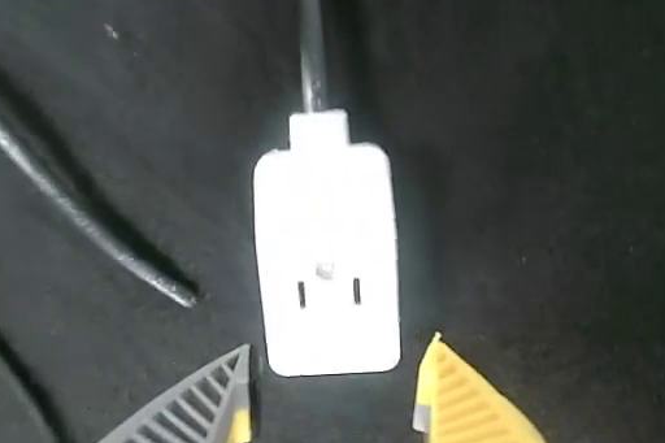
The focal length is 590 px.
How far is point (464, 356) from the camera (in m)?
0.16
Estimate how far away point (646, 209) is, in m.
0.14
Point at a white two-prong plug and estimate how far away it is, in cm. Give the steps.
Location: (324, 209)
Opposite edges: (255, 247), (395, 238)
Size in pixels = sqrt((395 - 255)^2 + (247 - 238)^2) = 140 px
Actual size: about 3.0 cm
Distance = focal length * actual size / size in pixels = 590 * 3.0 / 140 = 12.6 cm
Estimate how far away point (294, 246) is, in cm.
12.7
